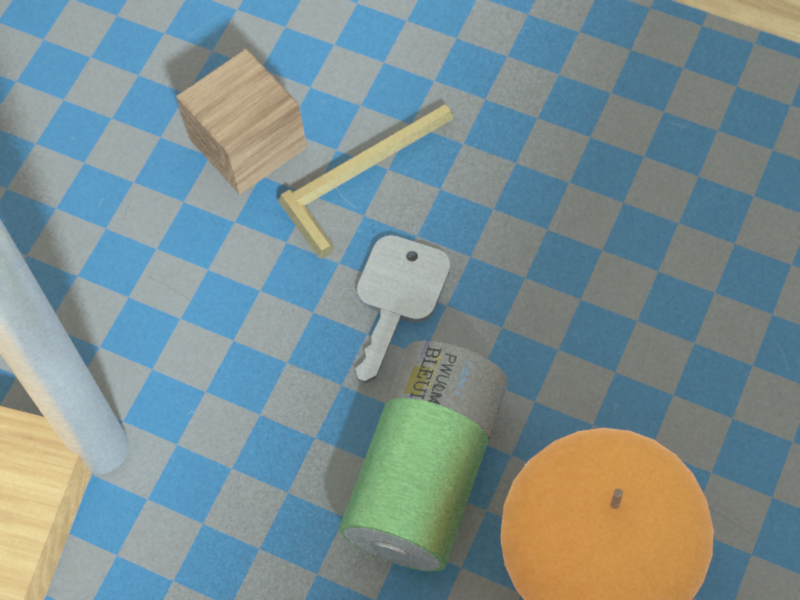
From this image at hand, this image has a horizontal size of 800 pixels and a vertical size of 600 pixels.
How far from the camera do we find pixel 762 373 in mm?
475

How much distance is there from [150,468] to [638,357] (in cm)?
15.8

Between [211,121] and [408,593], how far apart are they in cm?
16.4

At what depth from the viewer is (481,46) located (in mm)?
532

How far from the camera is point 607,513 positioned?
40.1 cm

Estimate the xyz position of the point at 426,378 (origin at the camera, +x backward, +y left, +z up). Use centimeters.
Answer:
(-44.4, -0.8, -2.3)

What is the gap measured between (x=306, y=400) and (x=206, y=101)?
104mm

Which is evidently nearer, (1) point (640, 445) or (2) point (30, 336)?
(2) point (30, 336)

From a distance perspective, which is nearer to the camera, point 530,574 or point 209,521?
point 530,574

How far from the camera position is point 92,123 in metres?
0.52

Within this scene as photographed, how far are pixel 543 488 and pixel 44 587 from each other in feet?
0.51

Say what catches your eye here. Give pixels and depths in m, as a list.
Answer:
- battery (424, 456): 0.433 m
- key (398, 292): 0.488 m

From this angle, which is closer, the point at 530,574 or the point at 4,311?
the point at 4,311

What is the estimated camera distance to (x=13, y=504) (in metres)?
0.45

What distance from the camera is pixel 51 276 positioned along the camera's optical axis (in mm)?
499

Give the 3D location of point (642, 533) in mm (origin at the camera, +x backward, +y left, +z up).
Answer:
(-399, -64, -62)

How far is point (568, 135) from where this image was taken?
20.27 inches

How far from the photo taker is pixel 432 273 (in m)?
0.49
